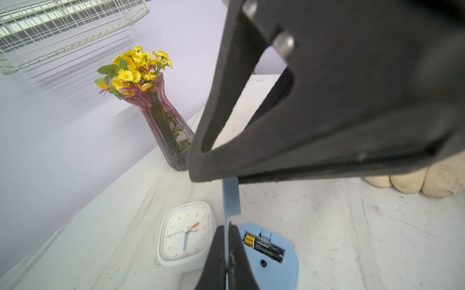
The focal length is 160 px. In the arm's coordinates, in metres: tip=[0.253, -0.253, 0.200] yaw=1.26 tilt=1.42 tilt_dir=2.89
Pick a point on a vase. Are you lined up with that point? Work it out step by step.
Vase: at (163, 120)
Spot straight below the gripper: (229, 235)
Error right in the picture ≈ -0.165 m
Error up in the picture ≈ 0.275 m
Picture right, in the arm's axes = (cos(yaw), sin(yaw)) = (cos(1.26), sin(1.26)) = (0.306, 0.952)
Picture up, in the arm's axes = (-sin(yaw), cos(yaw)) = (-0.952, 0.306)
Move = error right × picture right + error up × picture up = -0.165 × (0.306, 0.952) + 0.275 × (-0.952, 0.306) = (-0.312, -0.073) m
Target = tip + move = (0.253, -0.253) + (-0.312, -0.073) = (-0.059, -0.326) m
Distance to move = √((-0.312)² + (-0.073)²) = 0.320 m
Lined up (within 0.02 m)? 0.320 ≥ 0.02, so no
